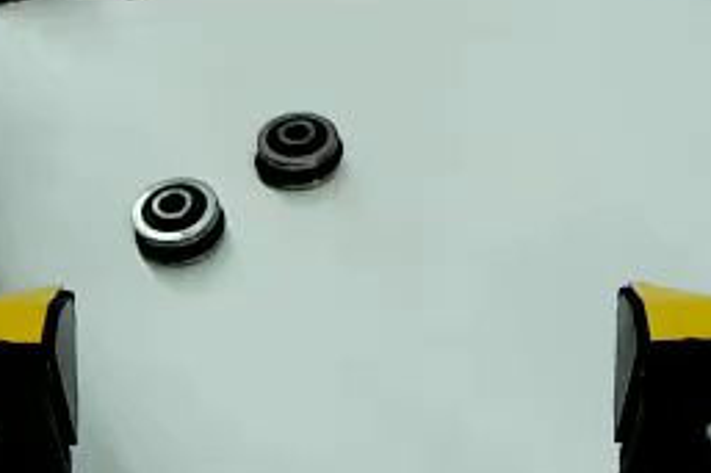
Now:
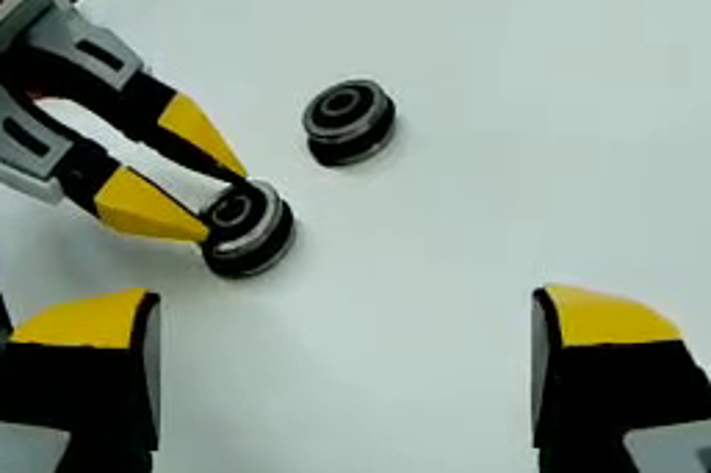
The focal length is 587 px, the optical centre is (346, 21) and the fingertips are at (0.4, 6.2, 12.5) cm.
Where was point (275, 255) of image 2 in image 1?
[201, 255]
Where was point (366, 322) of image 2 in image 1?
[271, 344]
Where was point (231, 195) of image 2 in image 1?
[174, 187]
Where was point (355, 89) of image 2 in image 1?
[313, 124]
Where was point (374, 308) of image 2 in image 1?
[281, 333]
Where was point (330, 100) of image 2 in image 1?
[288, 128]
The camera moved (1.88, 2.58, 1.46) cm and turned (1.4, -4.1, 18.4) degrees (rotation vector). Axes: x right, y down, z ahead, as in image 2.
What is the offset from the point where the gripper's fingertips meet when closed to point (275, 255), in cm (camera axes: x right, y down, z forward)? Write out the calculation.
In image 1: (201, 255)
Lens distortion: large, but it mostly cancels out here
With the camera's turn undone = (201, 255) rotated by (-1.4, 4.1, -18.4) degrees = (326, 296)
Parallax in x = 326 - 275 = 51 px
Pixels from centre = 326 - 346 = -20 px
Depth = (focal length * move right - pixels from centre * move ahead) / parallax = (587 * 1.88 - (-20) * 1.46) / 51 = (1103.56 - (-29.2)) / 51 = 1132.76 / 51 = 22.2 cm
Right of the camera ≈ -2.9 cm
Down from the camera ≈ 9.4 cm
Offset = (right, down, depth) - fingertips = (-2.9, 9.4, 22.2) - (0.4, 6.2, 12.5) = (-3.3, 3.2, 9.7) cm
Is that point where the fingertips would close? no
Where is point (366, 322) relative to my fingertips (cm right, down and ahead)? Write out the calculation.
In image 1: (271, 344)
Lens distortion: large, but it mostly cancels out here
With the camera's turn undone = (271, 344) rotated by (-1.4, 4.1, -18.4) degrees = (421, 363)
Parallax in x = 421 - 366 = 55 px
Pixels from centre = 421 - 346 = 75 px
Depth = (focal length * move right - pixels from centre * move ahead) / parallax = (587 * 1.88 - 75 * 1.46) / 55 = (1103.56 - 109.5) / 55 = 994.06 / 55 = 18.1 cm
Right of the camera ≈ 0.7 cm
Down from the camera ≈ 10.3 cm
Offset = (right, down, depth) - fingertips = (0.7, 10.3, 18.1) - (0.4, 6.2, 12.5) = (0.3, 4.1, 5.6) cm
Is that point where the fingertips would close? no
